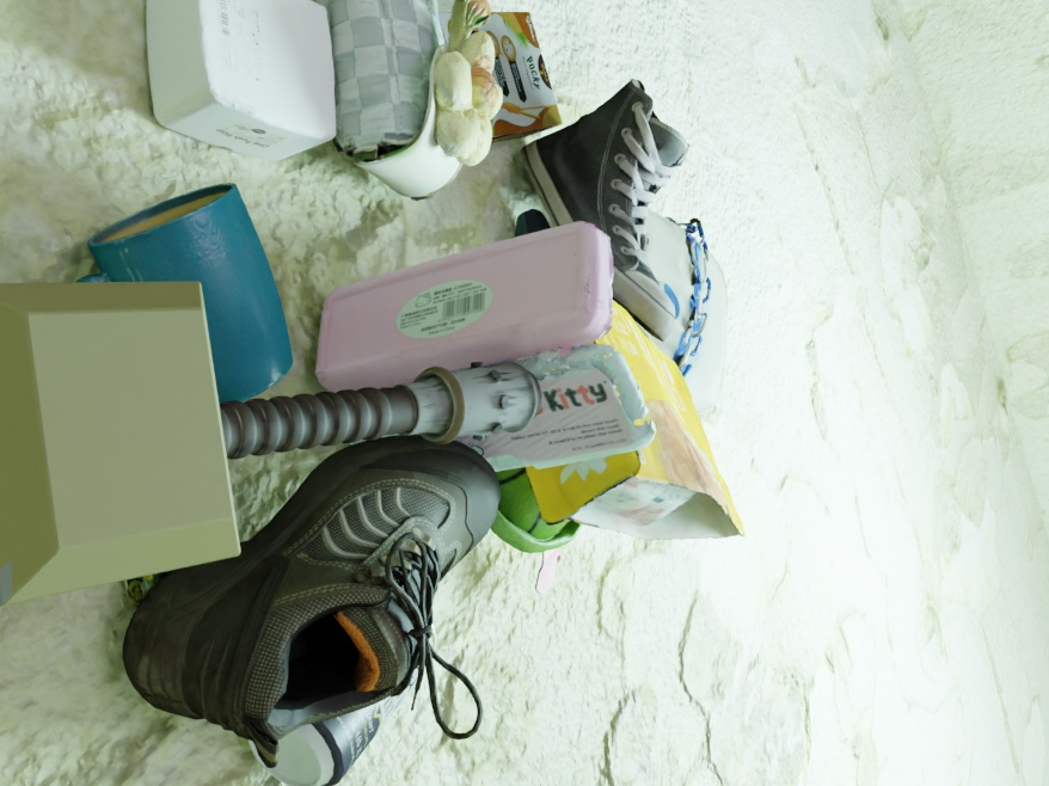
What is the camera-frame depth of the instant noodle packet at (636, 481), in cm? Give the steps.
Opposite edges: (621, 305), (621, 533)
True size parallel to the image plane: about 16.3 cm
Size in the image = 533 - 305 = 228 px
Focal length: about 1100 px
Distance from the camera = focal length * true size / size in the image = 1100 * 16.3 / 228 = 78.6 cm
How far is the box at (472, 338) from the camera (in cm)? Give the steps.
Opposite edges: (316, 377), (613, 302)
True size parallel to the image plane: about 18.5 cm
Size in the image = sqrt((613 - 316)^2 + (377 - 302)^2) = 306 px
Distance from the camera = focal length * true size / size in the image = 1100 * 18.5 / 306 = 66.5 cm
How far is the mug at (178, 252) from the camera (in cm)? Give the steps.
Opposite edges: (158, 203), (243, 400)
True size parallel to the image plane: about 11.3 cm
Size in the image = sqrt((243 - 158)^2 + (400 - 203)^2) = 215 px
Distance from the camera = focal length * true size / size in the image = 1100 * 11.3 / 215 = 57.8 cm
